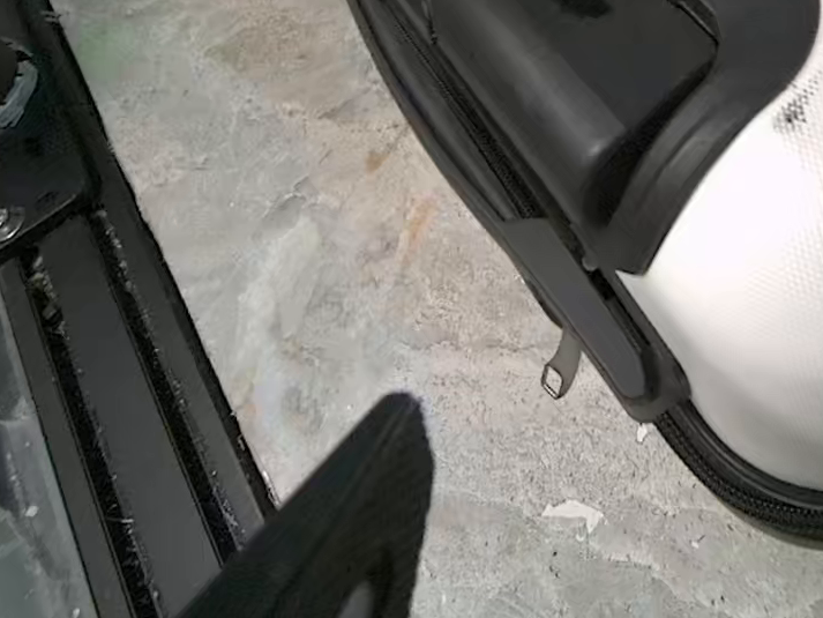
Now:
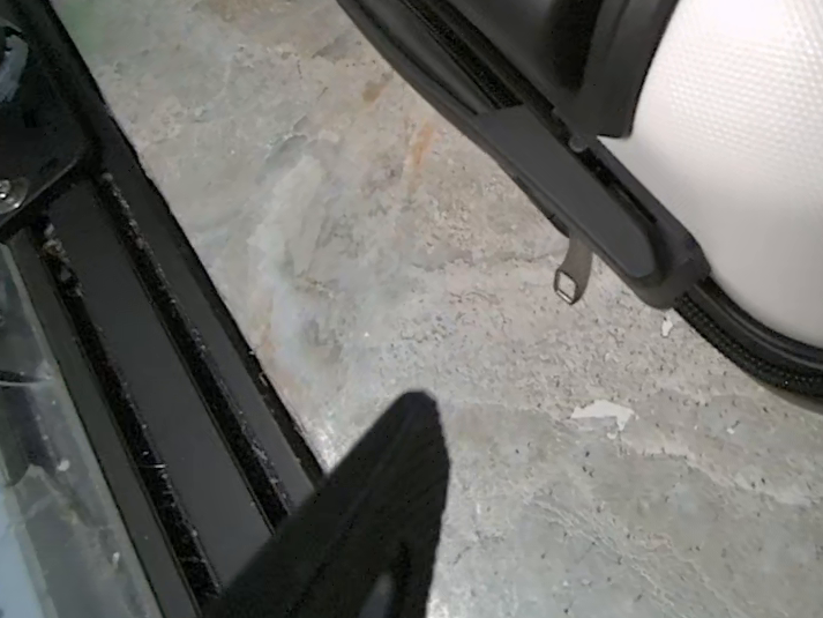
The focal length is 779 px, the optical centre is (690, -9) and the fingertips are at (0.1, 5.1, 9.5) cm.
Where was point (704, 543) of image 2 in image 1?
out of view
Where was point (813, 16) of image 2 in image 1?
[813, 221]
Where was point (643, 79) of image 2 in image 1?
[664, 235]
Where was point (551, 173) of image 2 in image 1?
[563, 286]
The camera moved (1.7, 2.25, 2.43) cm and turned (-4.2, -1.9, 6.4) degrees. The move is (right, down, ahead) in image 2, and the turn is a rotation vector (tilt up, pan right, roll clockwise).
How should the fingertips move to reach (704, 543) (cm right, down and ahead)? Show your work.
Match in image 1: out of view, so can't triangulate
Estimated depth ≈ 25.5 cm
Right of the camera ≈ 0.4 cm
Down from the camera ≈ 16.9 cm
Offset = (right, down, depth) − fingertips = (0.4, 16.9, 25.5) − (0.1, 5.1, 9.5) = (0.3, 11.8, 16.0) cm
Between the fingers? no
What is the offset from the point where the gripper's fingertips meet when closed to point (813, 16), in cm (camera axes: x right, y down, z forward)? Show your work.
Match in image 1: (813, 221)
Lens distortion: small, but non-square pixels can throw off triangulation
Estimated depth ≈ 13.0 cm
Right of the camera = (x − centre x) × depth ÷ focal length = (813 − 690) × 13.0 ÷ 779 = 2.1 cm
Down from the camera = (y − centre y) × depth ÷ focal length = (16 − (-9)) × 13.0 ÷ 779 = 0.4 cm
Offset = (right, down, depth) − fingertips = (2.1, 0.4, 13.0) − (0.1, 5.1, 9.5) = (2.0, -4.7, 3.5) cm
Between the fingers? no
